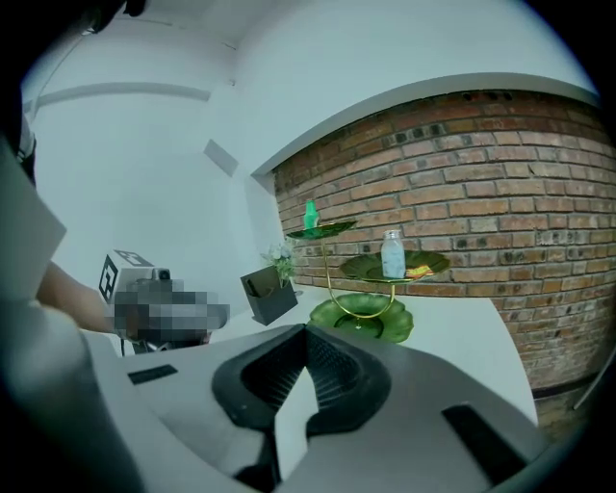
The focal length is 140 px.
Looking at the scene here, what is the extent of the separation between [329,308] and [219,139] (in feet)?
3.24

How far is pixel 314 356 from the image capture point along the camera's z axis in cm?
9.4

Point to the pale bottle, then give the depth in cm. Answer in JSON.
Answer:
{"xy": [392, 254], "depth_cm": 22.4}

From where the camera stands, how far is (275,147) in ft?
1.96

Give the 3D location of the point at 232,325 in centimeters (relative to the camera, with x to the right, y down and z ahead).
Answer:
(-26.9, 26.4, 44.7)

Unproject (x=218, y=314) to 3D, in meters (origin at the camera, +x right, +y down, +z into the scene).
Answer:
(-0.097, 0.069, 0.136)

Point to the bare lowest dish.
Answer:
(364, 315)

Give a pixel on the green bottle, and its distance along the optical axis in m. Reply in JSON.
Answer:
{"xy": [310, 214], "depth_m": 0.326}

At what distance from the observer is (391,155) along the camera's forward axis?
454mm

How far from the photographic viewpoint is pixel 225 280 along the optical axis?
0.76 metres

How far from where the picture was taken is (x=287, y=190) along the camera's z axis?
2.681ft

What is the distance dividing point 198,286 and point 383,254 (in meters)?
0.85

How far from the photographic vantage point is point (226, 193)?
30.87 inches

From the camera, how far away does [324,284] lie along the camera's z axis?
79.1 centimetres

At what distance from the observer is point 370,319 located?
0.34m

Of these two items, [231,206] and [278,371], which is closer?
[278,371]

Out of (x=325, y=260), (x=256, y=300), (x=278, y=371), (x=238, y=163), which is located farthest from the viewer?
(x=238, y=163)

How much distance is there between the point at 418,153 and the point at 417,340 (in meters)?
0.59

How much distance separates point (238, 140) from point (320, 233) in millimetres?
874

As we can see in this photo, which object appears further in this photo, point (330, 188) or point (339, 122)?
point (330, 188)
